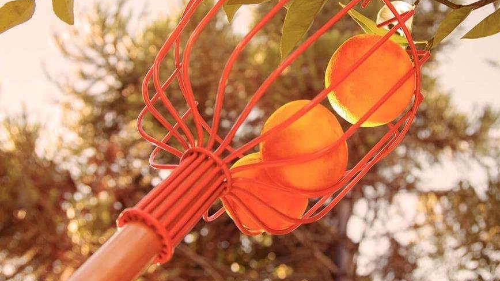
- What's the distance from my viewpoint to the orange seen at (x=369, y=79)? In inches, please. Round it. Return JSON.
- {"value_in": 28}
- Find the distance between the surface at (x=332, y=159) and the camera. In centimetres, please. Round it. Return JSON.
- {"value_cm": 67}
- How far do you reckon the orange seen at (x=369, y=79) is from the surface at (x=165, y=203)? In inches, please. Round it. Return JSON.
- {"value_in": 8}
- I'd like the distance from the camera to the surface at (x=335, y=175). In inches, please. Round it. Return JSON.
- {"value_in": 26}
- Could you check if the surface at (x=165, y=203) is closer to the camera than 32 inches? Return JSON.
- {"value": true}
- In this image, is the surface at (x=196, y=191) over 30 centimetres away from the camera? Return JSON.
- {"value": true}
